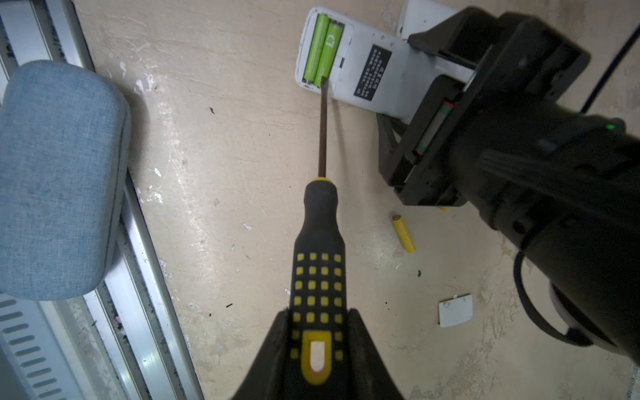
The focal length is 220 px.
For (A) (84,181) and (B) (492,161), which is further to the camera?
(A) (84,181)

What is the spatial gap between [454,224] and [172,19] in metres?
0.330

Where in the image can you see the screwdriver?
[318, 242]

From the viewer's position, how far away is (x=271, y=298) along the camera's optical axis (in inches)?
9.26

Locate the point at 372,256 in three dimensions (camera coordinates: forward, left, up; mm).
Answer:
(251, -63, -62)

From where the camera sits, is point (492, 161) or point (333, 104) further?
point (333, 104)

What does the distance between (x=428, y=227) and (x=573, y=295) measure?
183mm

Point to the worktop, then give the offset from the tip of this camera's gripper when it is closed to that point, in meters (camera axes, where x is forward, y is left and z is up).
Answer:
[242, 138], offset (0.106, 0.064, 0.099)

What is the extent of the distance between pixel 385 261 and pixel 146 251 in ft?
0.784

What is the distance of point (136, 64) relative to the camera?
0.570ft

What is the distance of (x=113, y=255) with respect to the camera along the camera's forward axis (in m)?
0.198

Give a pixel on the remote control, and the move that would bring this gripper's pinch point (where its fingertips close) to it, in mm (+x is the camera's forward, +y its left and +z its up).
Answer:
(374, 69), offset (89, -48, 147)

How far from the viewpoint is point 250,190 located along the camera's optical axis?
21.0cm

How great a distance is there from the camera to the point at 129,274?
203 mm

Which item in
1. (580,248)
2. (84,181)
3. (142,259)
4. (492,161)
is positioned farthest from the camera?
(142,259)

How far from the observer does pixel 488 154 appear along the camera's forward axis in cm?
10.1

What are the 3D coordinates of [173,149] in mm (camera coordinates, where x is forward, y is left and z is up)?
(190, 120, 37)

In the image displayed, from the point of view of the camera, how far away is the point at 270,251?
225mm

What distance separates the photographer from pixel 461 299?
0.289m
